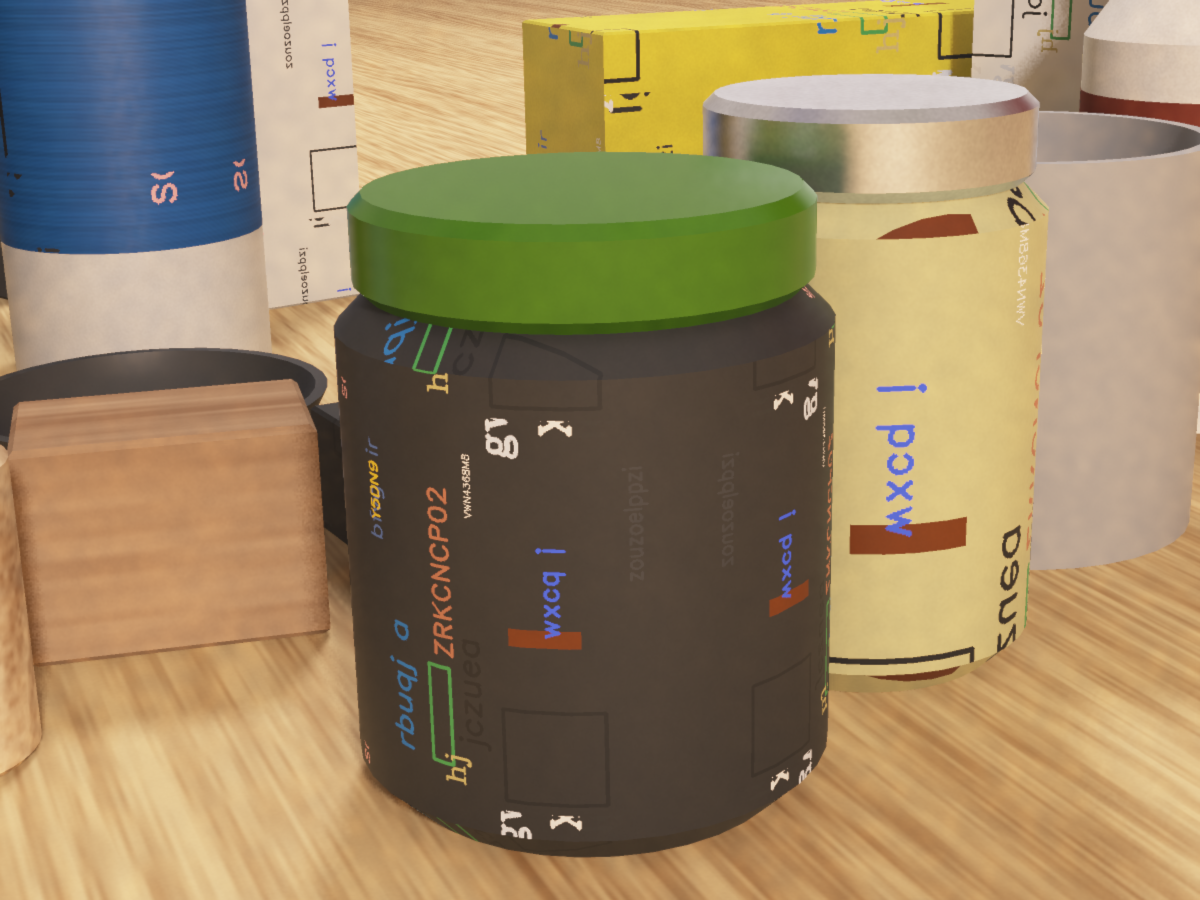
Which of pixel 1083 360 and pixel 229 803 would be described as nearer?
pixel 229 803

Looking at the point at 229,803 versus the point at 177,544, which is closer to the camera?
the point at 229,803

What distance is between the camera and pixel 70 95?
50.1cm

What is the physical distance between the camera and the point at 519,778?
26.3cm

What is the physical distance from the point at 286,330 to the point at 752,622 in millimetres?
358

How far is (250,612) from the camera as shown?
0.349 metres

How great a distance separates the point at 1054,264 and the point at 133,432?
17.9 cm

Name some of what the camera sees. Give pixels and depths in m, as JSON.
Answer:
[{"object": "jar", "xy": [588, 494], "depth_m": 0.249}]

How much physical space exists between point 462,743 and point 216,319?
293 millimetres

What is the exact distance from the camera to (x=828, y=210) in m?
0.299

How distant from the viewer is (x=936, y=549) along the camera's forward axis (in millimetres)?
312

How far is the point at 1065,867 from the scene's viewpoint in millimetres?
267

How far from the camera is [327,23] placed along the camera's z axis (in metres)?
0.610

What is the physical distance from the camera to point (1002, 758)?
300 millimetres

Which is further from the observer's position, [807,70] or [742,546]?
[807,70]

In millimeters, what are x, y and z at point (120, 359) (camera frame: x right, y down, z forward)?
(-126, -24, 485)

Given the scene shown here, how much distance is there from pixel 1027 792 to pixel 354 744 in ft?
0.362

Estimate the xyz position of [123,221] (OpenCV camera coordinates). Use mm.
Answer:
(-132, -63, 512)
